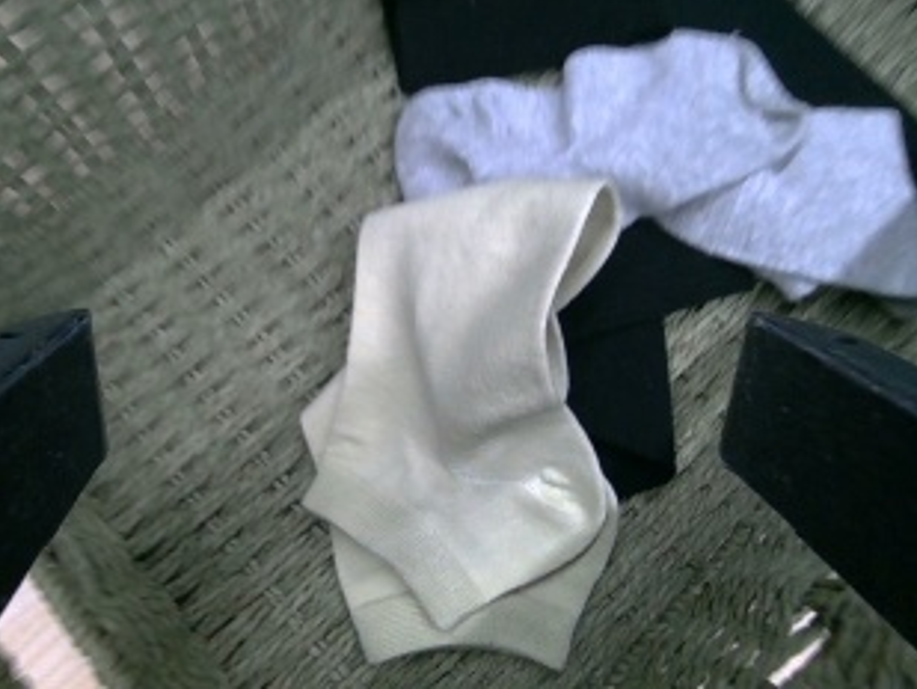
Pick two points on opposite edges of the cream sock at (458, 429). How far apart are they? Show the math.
True size ≈ 13.4 cm
Edges: (453, 625), (466, 192)
Size in pixels = √((466 - 453)² + (625 - 192)²) = 433 px
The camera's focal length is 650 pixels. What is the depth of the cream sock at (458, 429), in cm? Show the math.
Distance from the camera = focal length × true size / size in pixels = 650 × 13.4 / 433 = 20.1 cm
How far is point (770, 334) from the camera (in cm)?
8.3
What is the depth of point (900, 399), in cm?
6.7
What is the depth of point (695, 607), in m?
0.20
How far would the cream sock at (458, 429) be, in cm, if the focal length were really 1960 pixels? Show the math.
Distance from the camera = focal length × true size / size in pixels = 1960 × 13.4 / 433 = 60.7 cm
